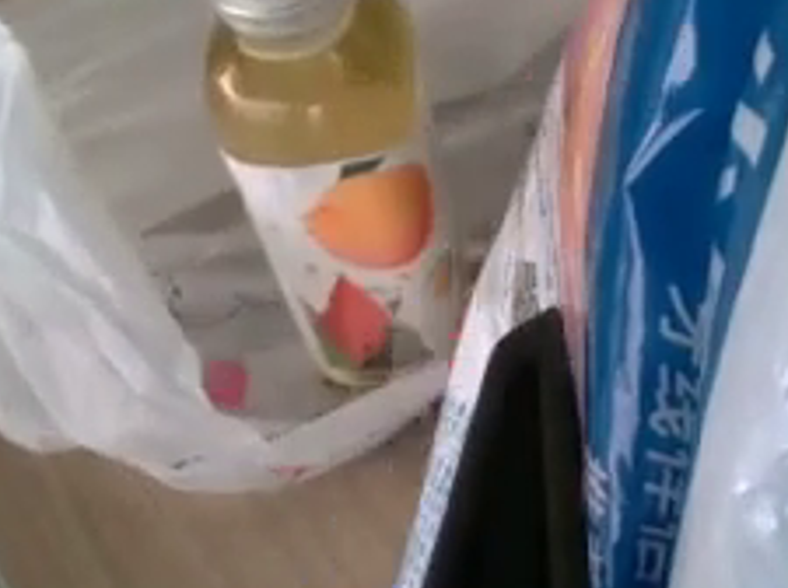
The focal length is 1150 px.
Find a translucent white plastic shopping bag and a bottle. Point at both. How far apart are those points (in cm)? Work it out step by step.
Translucent white plastic shopping bag: at (134, 362), depth ≈ 34.8 cm
Bottle: at (313, 47), depth ≈ 33.0 cm
Gap across the image ≈ 10.7 cm
Depth gap = 34.8 − 33.0 = 1.8 cm
Total distance = √(gap across the image² + depth gap²) = √(10.7² + 1.8²) = 10.9 cm
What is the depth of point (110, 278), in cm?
34.3
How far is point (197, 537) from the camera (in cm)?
43.6
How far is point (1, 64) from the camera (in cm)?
34.3
